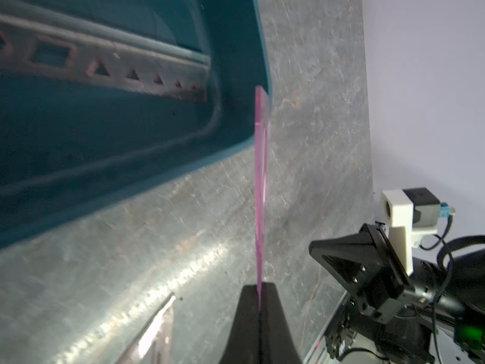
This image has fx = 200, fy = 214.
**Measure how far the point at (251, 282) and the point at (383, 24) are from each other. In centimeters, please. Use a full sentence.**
Measured in 3D, the distance from the point at (251, 282) to the point at (383, 24) is 58.6 centimeters.

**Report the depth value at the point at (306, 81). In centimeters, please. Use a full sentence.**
Relative to the camera, the point at (306, 81) sits at a depth of 31.5 centimeters.

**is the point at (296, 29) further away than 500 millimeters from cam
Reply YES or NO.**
NO

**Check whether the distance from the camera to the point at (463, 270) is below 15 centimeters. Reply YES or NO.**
NO

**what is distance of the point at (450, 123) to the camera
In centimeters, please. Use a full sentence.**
The point at (450, 123) lies at roughly 43.0 centimeters from the camera.

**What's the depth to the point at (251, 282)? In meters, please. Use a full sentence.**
Seen from the camera, the point at (251, 282) lies at a depth of 0.261 meters.

